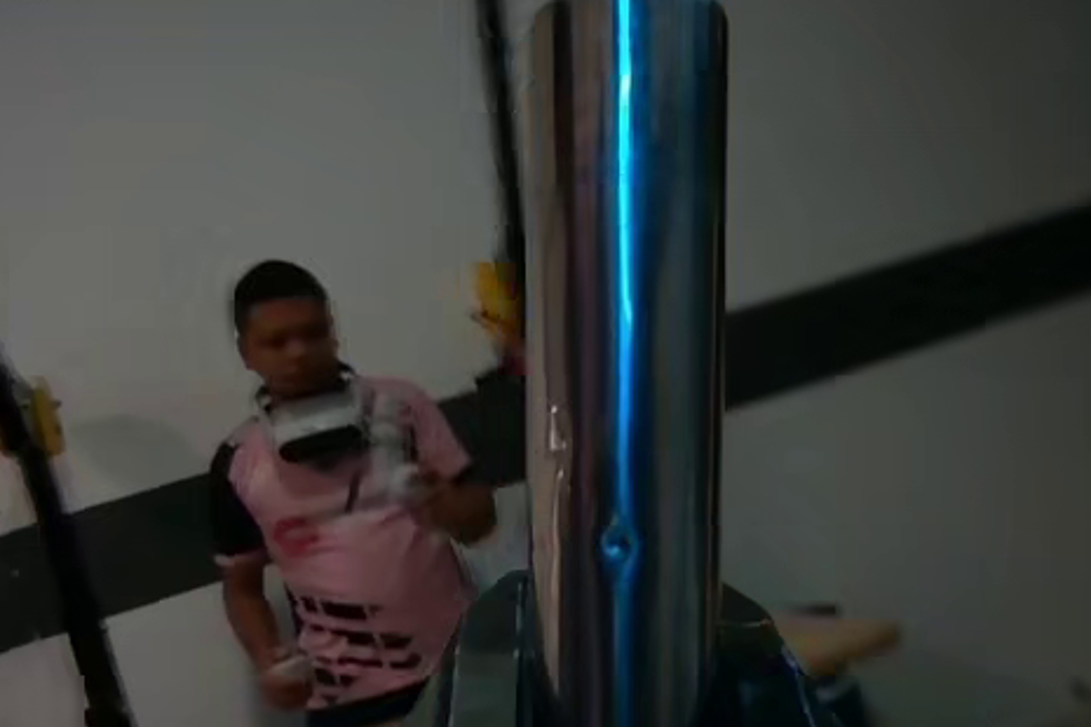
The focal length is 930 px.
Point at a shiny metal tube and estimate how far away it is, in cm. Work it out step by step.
Location: (632, 52)
Edge pixels: (529, 408), (719, 411)
Size in the image = √((719 - 529)² + (411 - 408)²) = 190 px
Real size ≈ 1.6 cm
Depth = focal length × real size / size in the image = 930 × 1.6 / 190 = 7.8 cm
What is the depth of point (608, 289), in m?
0.07
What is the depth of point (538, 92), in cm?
7.8
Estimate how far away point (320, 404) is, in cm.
143.2
